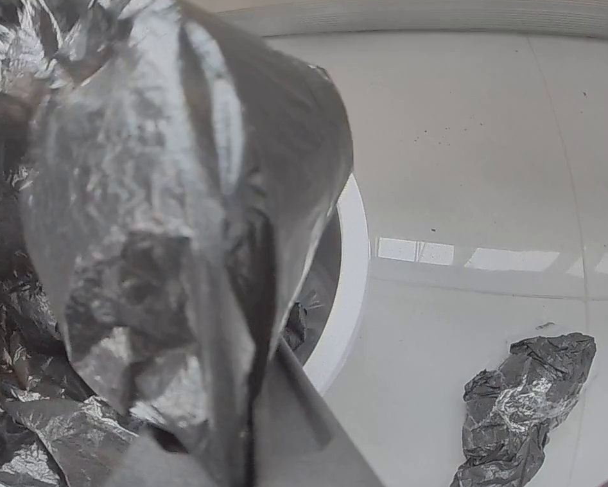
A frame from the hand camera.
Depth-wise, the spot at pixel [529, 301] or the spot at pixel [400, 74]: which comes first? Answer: I'd say the spot at pixel [529, 301].
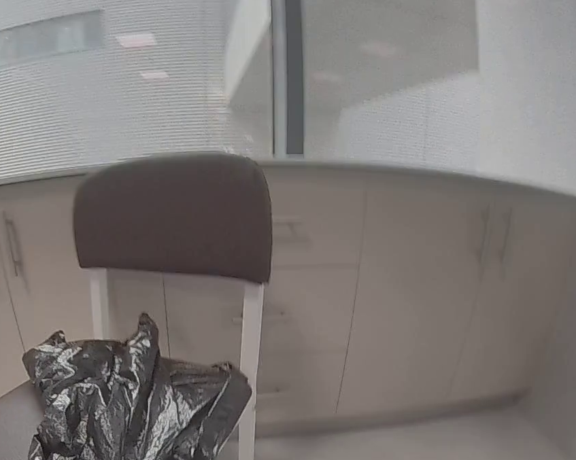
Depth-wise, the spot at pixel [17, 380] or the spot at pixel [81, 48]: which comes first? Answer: I'd say the spot at pixel [17, 380].
